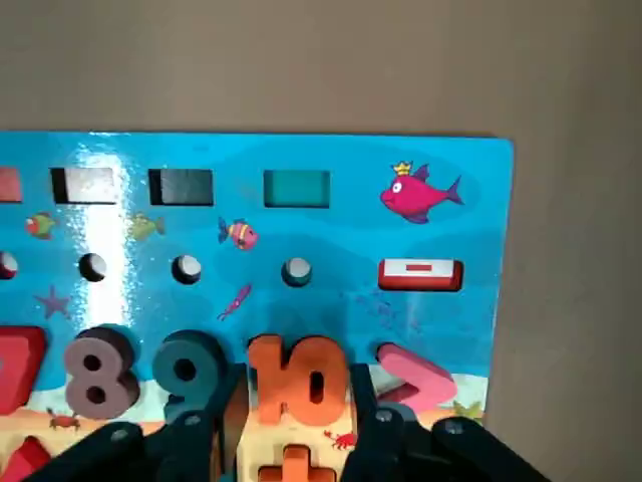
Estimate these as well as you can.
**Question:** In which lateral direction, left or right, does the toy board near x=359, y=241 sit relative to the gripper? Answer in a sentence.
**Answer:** With the gripper as reference, the toy board near x=359, y=241 sits to the right.

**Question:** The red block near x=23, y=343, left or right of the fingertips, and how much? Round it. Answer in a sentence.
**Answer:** I need to move sideways to line up with the red block near x=23, y=343, and the move is 12 centimeters left.

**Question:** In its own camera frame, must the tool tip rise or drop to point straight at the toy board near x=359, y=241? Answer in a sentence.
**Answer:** In the wrist camera image, pointing straight at the toy board near x=359, y=241 requires the gripper to move up.

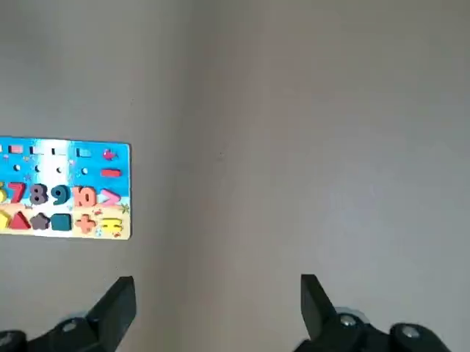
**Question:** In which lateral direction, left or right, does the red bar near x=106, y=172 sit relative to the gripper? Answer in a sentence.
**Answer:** With the gripper as reference, the red bar near x=106, y=172 sits to the left.

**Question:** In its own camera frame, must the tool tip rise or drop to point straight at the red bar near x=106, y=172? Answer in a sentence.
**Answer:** In the wrist camera image, pointing straight at the red bar near x=106, y=172 requires the gripper to move up.

